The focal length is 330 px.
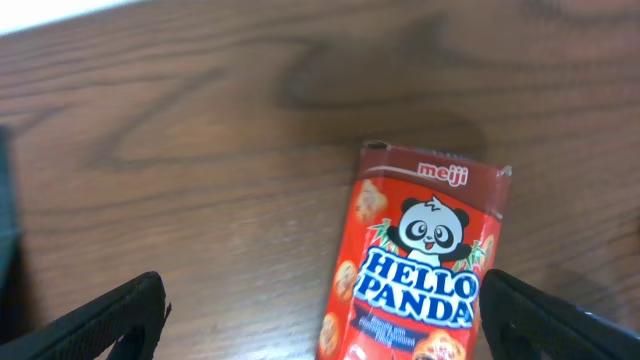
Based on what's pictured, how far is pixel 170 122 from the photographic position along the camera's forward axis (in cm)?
21.4

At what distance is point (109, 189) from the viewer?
0.21 meters

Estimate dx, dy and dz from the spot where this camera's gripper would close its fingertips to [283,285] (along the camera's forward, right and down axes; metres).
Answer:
(0.103, -0.020, 0.030)

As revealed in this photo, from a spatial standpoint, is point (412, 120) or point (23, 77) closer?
point (412, 120)

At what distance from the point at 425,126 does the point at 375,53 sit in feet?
0.19

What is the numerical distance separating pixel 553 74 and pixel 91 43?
0.31 meters

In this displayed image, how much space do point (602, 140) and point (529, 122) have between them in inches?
1.68

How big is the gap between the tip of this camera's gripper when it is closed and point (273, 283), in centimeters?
11.1

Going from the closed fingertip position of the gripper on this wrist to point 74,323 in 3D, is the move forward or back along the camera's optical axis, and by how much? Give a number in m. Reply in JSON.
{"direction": "back", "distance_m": 0.030}

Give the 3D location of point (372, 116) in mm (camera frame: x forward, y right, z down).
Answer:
(204, 35, -39)

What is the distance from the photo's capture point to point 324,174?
20.3cm

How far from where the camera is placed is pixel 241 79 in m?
0.21

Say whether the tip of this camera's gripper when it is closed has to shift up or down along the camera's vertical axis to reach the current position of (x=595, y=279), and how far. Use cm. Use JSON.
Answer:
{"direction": "down", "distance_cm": 2.3}

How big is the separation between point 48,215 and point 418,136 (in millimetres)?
248

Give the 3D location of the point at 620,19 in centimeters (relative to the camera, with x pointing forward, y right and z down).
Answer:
(19.7, 18.5, -9.7)

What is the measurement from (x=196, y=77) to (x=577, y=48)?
9.52 inches

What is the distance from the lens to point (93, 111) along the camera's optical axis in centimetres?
22.0

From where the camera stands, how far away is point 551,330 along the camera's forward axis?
64 millimetres

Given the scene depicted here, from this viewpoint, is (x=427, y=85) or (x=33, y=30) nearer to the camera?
(x=427, y=85)

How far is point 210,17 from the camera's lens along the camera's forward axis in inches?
8.66

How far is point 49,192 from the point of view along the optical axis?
8.52 inches

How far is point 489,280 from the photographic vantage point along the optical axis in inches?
3.55

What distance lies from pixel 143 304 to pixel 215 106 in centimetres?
15.3

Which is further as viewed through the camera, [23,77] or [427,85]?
[23,77]

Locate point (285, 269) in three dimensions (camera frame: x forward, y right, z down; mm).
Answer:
(199, -19, 56)
